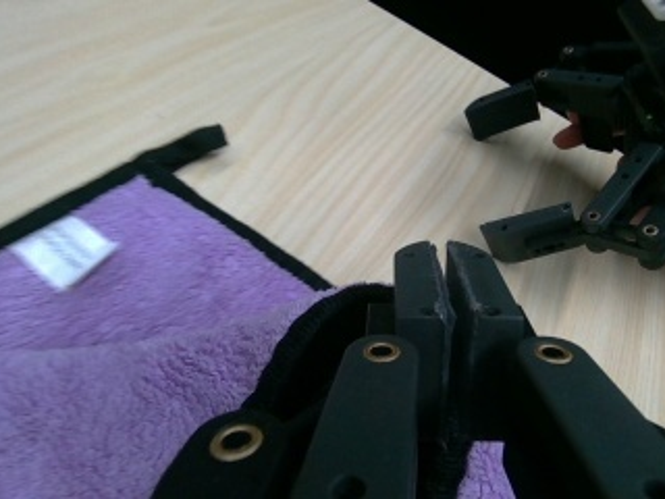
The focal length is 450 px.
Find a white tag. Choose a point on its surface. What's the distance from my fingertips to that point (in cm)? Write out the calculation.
Where the fingertips would meet: pixel (440, 275), depth ≈ 11.2 cm
White tag: pixel (63, 250), depth ≈ 14.4 cm
Ahead = object depth - fingertip depth = 14.4 - 11.2 = 3.2 cm
Right of the fingertips ≈ -11.8 cm
Down from the fingertips ≈ -0.6 cm
Straight-line distance = √(ahead² + right² + down²) = √(3.2² + (-11.8)² + (-0.6)²) = 12.2 cm
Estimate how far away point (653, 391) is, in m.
0.20
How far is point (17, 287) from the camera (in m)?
0.13
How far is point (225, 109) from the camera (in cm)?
21.9
